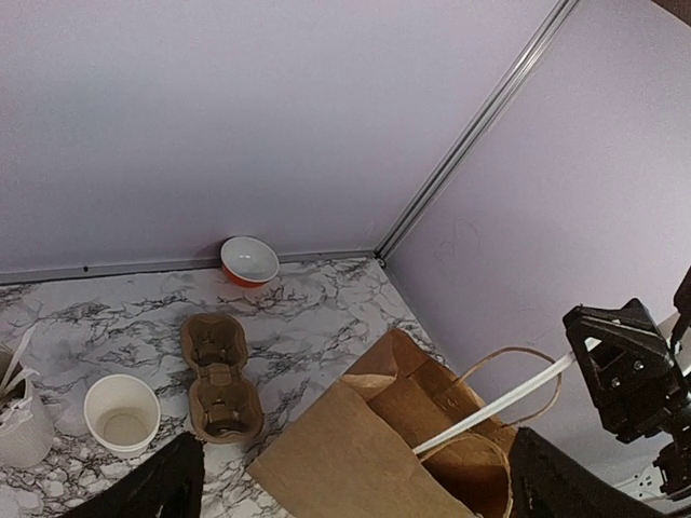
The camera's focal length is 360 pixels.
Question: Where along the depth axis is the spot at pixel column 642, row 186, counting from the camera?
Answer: roughly 53.9 centimetres

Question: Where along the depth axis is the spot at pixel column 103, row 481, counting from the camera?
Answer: roughly 33.9 centimetres

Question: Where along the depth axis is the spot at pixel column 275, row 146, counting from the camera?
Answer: roughly 59.0 centimetres

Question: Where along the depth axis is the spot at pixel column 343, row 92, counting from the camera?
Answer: roughly 56.8 centimetres

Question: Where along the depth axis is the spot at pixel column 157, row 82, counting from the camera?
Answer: roughly 39.6 centimetres

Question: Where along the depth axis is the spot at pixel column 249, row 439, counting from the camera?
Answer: roughly 45.2 centimetres

